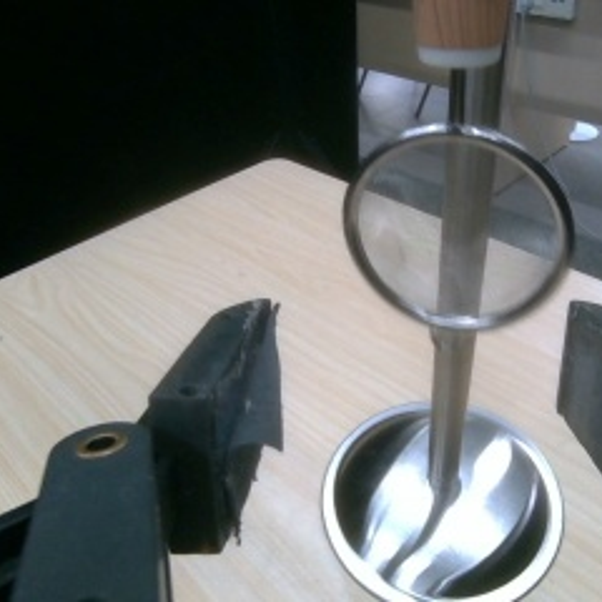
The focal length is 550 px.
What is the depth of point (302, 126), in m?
1.510
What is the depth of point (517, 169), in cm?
18.2
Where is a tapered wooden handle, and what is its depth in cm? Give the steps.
Position in the image: (462, 26)
Edge pixels: (417, 33), (505, 33)
Apparent span = 505 - 417 = 88 px
Real span: about 2.7 cm
Distance = focal length * real span / apparent span = 550 * 2.7 / 88 = 16.9 cm
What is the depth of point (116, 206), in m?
1.161
